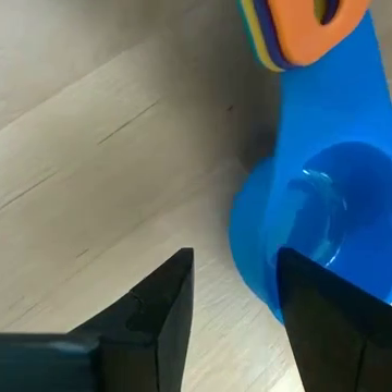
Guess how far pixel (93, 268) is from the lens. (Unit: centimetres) It's roughly 11.5 centimetres from the lens.
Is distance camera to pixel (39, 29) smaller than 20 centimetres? yes
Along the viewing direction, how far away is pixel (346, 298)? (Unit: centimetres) 7.1 centimetres.
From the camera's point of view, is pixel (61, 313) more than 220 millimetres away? no
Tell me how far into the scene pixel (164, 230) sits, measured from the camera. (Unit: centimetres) Somewhere near 12.3 centimetres.
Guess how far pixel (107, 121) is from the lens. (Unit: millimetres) About 110 millimetres from the camera.
